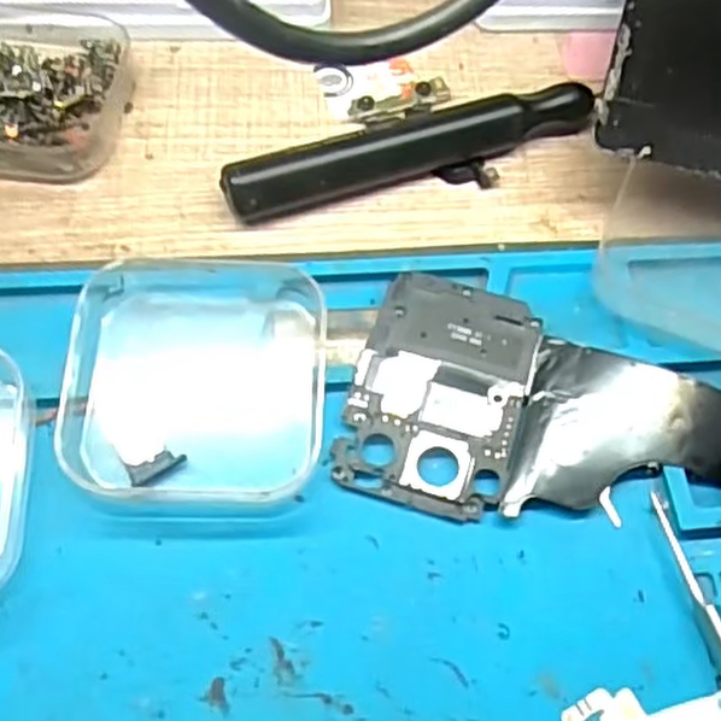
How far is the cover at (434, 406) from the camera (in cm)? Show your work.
Edge pixels: (470, 285), (407, 507)
Real size across the view: about 6.2 cm
Apparent size = sqrt((470 - 407)^2 + (507 - 285)^2) = 231 px
Focal length: about 860 px
Distance from the camera = focal length * real size / apparent size = 860 * 6.2 / 231 = 23.1 cm
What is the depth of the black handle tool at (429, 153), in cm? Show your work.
Edge pixels: (229, 207), (592, 115)
Real size across the view: about 11.9 cm
Apparent size = sqrt((592 - 229)^2 + (207 - 115)^2) = 374 px
Distance from the camera = focal length * real size / apparent size = 860 * 11.9 / 374 = 27.4 cm
